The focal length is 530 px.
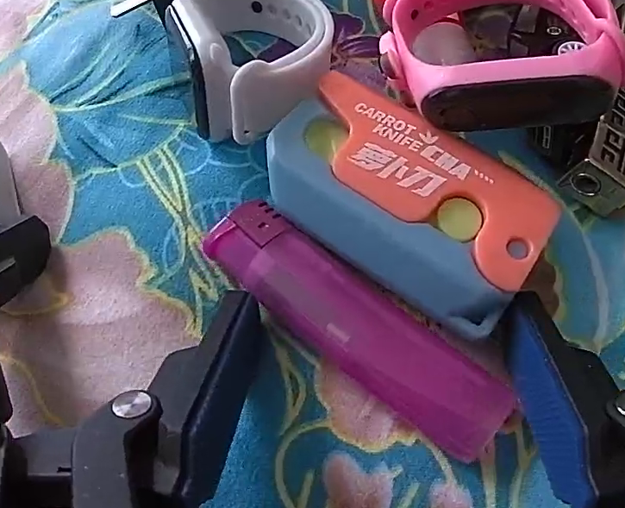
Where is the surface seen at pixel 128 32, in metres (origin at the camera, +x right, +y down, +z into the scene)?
(-0.071, -0.080, 0.177)

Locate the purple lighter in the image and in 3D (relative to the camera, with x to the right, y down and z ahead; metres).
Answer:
(363, 335), at (0.011, 0.018, 0.113)

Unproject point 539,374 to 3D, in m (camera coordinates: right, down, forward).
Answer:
(0.042, 0.024, 0.092)

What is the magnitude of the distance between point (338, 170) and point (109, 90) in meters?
0.094

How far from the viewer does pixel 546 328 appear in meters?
0.097

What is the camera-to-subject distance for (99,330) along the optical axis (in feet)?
0.419

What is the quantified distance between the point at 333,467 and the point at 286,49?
12.7 cm

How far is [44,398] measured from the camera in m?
0.122

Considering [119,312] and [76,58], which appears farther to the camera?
[76,58]

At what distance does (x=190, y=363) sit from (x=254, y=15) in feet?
0.395

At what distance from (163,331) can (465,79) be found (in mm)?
92

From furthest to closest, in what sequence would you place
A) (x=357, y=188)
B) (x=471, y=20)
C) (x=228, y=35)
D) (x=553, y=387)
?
1. (x=228, y=35)
2. (x=471, y=20)
3. (x=357, y=188)
4. (x=553, y=387)

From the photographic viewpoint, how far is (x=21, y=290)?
13.5 cm

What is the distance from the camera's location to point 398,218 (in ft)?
0.365

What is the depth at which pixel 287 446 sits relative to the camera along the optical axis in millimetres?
113

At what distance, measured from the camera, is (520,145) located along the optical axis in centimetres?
13.8

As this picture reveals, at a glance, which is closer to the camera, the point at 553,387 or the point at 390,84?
the point at 553,387

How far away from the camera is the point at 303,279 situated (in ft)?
0.389
